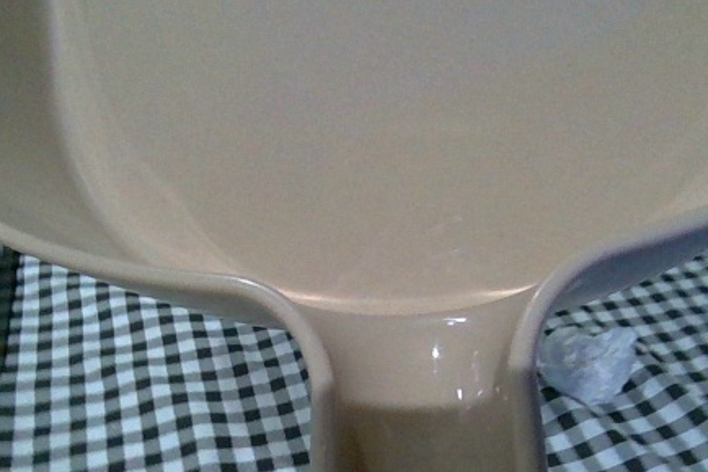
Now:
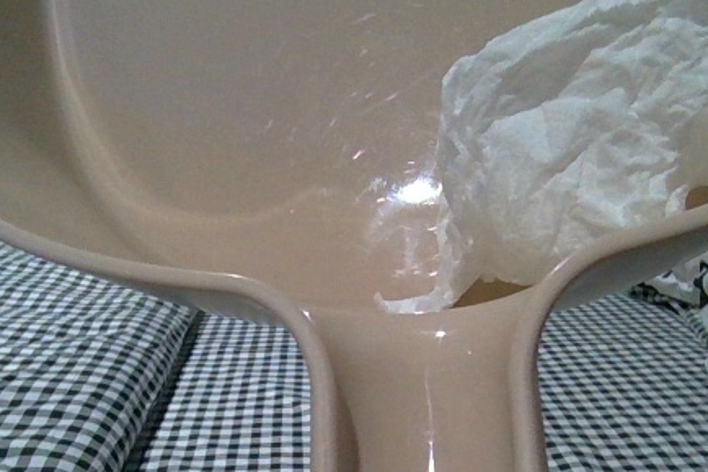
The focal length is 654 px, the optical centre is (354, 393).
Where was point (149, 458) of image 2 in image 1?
[20, 279]
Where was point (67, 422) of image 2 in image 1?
out of view
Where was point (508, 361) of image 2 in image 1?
moved
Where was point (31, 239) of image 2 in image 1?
moved
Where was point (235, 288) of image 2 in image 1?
moved
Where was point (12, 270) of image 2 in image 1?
out of view
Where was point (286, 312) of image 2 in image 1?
moved
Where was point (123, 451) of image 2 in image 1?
out of view
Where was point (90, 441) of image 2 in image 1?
out of view
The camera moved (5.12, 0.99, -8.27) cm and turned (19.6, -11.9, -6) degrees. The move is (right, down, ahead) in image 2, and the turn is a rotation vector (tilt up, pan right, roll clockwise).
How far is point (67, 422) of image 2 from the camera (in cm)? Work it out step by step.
Match in image 1: out of view, so can't triangulate
Estimated depth ~ 54.8 cm
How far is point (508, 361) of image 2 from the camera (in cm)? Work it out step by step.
Match in image 1: it moved, so can't triangulate
Estimated depth ~ 7.9 cm
